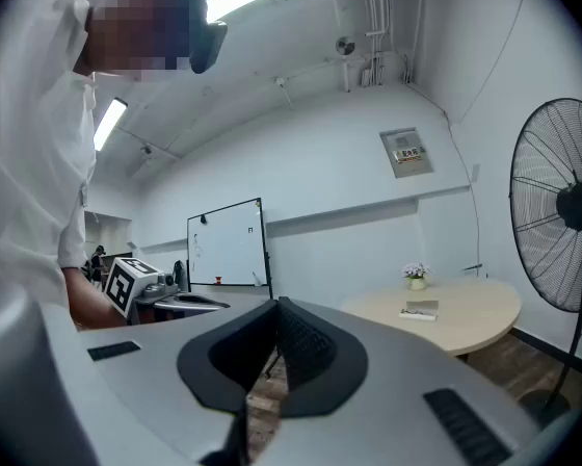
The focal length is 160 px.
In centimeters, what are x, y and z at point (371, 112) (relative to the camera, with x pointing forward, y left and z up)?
(142.2, -95.2, 136.7)

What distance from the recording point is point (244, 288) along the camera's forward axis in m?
1.885

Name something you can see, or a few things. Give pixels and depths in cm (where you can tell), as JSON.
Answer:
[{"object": "whiteboard", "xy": [227, 247], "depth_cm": 167.8}, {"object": "round table", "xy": [469, 313]}]

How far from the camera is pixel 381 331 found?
0.072m

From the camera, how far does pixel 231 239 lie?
5.472 ft

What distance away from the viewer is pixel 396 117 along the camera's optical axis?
1328 mm

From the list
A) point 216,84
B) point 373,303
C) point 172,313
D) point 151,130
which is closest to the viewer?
point 172,313

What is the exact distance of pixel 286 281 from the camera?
174.9cm

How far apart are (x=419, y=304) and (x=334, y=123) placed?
1.872m

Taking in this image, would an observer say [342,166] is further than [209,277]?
No

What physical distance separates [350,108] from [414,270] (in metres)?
1.837

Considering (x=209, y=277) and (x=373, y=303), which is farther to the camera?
(x=209, y=277)

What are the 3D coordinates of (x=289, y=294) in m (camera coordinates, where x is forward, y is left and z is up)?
(1.724, 0.014, -0.703)

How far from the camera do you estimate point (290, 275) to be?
174.1 centimetres

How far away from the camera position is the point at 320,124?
1.610 m

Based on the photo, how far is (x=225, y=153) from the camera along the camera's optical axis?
2.037 metres

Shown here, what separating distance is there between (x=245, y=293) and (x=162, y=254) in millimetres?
1988

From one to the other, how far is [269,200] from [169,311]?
1.621 m
